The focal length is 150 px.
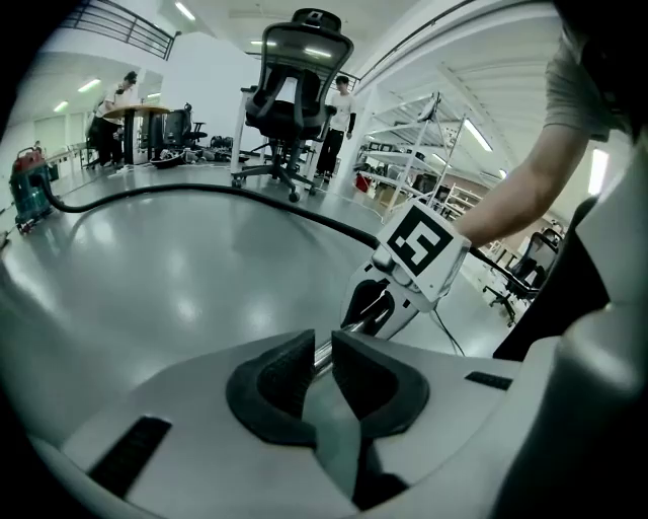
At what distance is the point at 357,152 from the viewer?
294.6cm

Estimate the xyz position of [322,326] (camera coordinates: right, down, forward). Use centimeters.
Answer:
(-0.3, 15.4, 32.0)

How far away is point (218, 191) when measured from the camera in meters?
0.744

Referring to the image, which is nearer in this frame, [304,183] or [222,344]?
[222,344]

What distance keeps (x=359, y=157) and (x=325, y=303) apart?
3.488 metres

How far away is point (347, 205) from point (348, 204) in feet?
0.217

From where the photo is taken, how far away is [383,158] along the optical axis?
95.76 inches

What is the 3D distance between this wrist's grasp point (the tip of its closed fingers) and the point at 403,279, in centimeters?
10.7

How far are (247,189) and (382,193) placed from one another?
1.896 m

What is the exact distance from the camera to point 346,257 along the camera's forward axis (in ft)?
1.901

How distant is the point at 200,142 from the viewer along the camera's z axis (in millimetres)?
2811

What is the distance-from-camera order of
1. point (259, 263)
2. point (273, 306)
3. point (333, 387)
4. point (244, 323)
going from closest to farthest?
1. point (333, 387)
2. point (244, 323)
3. point (273, 306)
4. point (259, 263)

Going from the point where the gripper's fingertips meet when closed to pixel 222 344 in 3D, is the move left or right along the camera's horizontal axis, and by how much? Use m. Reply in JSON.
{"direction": "left", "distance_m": 0.194}

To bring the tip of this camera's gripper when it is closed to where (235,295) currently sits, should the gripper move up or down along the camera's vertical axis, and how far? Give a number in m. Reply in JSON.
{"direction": "down", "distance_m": 0.035}

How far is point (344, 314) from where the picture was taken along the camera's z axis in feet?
0.790

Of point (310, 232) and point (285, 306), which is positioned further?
point (310, 232)

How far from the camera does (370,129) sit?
2.720 m

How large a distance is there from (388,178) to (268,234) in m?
1.986

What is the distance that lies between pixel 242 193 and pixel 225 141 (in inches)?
150.59

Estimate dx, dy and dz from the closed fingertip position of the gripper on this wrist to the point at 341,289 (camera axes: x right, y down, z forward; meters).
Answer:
(0.043, 0.041, 0.325)

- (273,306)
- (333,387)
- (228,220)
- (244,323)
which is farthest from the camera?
(228,220)

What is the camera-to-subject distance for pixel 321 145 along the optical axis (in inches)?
39.76

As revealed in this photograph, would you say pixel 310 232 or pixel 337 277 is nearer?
pixel 337 277

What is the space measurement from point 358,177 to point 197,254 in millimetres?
3435

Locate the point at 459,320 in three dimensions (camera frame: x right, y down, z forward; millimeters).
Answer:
(536, 254, 466)

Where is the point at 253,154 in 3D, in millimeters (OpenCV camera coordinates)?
(-1905, -2774, 3500)

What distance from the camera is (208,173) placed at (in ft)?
3.524
